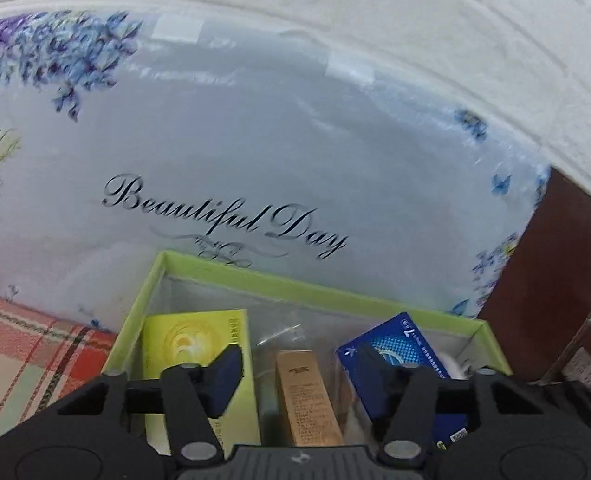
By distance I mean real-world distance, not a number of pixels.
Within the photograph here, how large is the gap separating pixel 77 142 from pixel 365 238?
0.211 m

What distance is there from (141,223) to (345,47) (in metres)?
0.181

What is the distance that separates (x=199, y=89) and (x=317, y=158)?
0.084 metres

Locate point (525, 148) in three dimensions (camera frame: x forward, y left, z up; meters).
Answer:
(0.220, -0.179, 0.075)

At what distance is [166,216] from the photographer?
223 millimetres

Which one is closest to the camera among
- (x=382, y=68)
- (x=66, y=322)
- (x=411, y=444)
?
(x=411, y=444)

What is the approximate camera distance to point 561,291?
0.940 feet

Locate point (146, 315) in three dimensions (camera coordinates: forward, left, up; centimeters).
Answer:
(19.7, 9.3, -4.6)

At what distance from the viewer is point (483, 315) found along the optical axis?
0.955 feet

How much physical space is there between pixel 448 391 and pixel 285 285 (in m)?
0.170

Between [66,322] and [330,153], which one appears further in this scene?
[66,322]

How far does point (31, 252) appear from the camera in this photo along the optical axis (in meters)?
0.226

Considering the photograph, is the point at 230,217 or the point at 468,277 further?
the point at 468,277

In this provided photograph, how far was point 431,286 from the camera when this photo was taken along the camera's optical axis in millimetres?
266

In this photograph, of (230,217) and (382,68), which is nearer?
(382,68)

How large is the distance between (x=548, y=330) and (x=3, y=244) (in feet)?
1.853

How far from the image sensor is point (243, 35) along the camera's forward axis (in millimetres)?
177

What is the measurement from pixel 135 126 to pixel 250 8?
105mm

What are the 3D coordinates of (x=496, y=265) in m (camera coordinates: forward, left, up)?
(0.263, -0.174, -0.020)

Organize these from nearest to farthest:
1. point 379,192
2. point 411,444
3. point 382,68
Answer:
point 411,444
point 382,68
point 379,192

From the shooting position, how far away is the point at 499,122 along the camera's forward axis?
0.223m

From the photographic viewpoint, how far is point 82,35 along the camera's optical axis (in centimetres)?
15.9

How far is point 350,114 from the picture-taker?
201 mm
